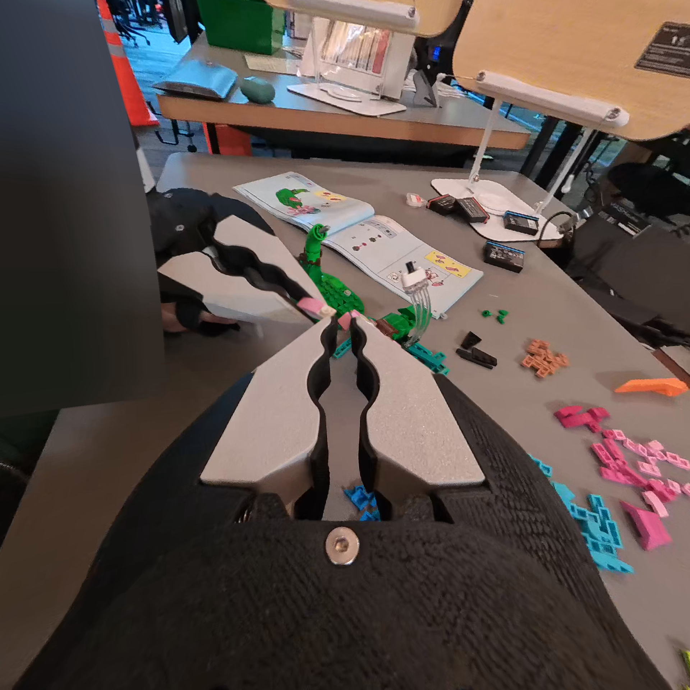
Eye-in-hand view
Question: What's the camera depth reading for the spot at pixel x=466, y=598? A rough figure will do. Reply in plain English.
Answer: Seen from the camera, the spot at pixel x=466, y=598 lies at a depth of 0.04 meters.

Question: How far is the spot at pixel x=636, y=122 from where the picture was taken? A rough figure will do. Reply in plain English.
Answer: Looking through the camera, the spot at pixel x=636, y=122 is about 0.36 meters away.

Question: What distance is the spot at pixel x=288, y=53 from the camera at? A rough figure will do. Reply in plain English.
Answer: The distance from the camera to the spot at pixel x=288, y=53 is 0.95 meters.

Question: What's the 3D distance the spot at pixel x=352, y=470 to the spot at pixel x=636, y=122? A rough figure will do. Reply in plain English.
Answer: Straight-line distance, the spot at pixel x=352, y=470 to the spot at pixel x=636, y=122: 0.53 meters.

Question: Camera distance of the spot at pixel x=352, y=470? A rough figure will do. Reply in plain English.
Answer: Looking through the camera, the spot at pixel x=352, y=470 is about 0.21 meters away.

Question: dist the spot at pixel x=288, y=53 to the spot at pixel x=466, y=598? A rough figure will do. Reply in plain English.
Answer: The spot at pixel x=288, y=53 and the spot at pixel x=466, y=598 are 1.35 meters apart.

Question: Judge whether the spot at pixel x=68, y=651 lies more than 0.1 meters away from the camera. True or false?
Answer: False

